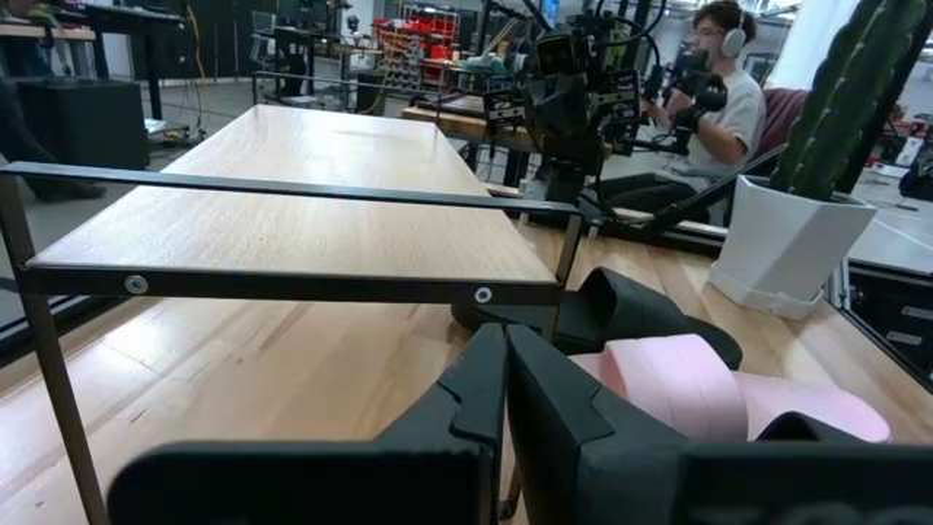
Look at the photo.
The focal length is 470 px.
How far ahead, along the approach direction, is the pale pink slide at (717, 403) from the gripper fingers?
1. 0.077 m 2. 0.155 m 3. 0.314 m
2.
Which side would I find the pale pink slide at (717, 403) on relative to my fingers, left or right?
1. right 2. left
1.
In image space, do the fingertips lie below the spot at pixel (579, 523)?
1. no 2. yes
1.
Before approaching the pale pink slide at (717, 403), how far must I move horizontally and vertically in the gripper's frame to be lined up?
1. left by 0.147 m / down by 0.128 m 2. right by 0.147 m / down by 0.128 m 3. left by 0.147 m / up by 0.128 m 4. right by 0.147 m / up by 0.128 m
2.
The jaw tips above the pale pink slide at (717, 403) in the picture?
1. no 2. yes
2.
